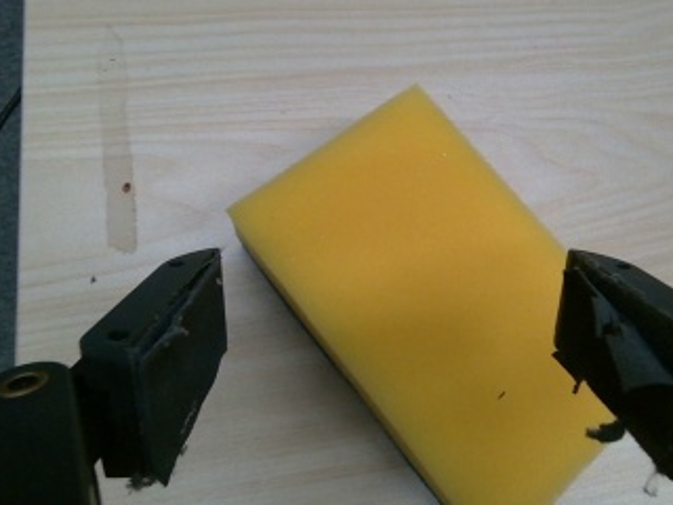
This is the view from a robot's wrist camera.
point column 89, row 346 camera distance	6.5 centimeters.
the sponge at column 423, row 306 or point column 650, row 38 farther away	Point column 650, row 38.
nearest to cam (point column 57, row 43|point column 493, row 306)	Point column 493, row 306.
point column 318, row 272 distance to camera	12.0 centimeters.
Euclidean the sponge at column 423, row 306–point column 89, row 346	7.9 centimeters.
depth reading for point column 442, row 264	12.2 centimeters.
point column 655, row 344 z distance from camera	7.1 centimeters.
